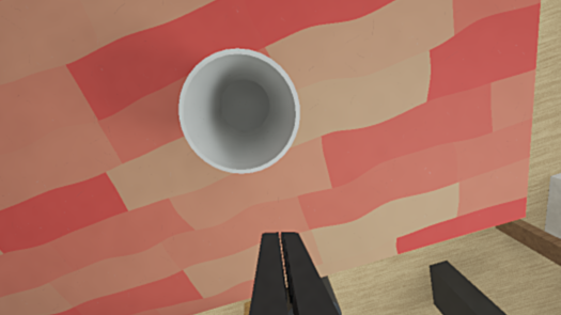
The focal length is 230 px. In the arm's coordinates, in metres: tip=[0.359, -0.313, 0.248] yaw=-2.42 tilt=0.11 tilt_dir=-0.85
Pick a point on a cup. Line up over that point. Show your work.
Cup: at (239, 111)
Going straight down, the gripper lands at: (263, 141)
Offset right in the picture ≈ -0.028 m
Offset up in the picture ≈ 0.035 m
Picture right, in the arm's axes = (cos(yaw), sin(yaw)) = (cos(-2.42), sin(-2.42)) = (-0.751, -0.661)
Picture up, in the arm's axes = (-sin(yaw), cos(yaw)) = (0.661, -0.751)
Move = offset right × picture right + offset up × picture up = -0.028 × (-0.751, -0.661) + 0.035 × (0.661, -0.751) = (0.044, -0.008) m
Goal = tip + move = (0.359, -0.313) + (0.044, -0.008) = (0.403, -0.321) m
Length of the move = √(0.044² + (-0.008)²) = 0.045 m
Lined up before moving (within 0.02 m)? 0.045 ≥ 0.02, so no
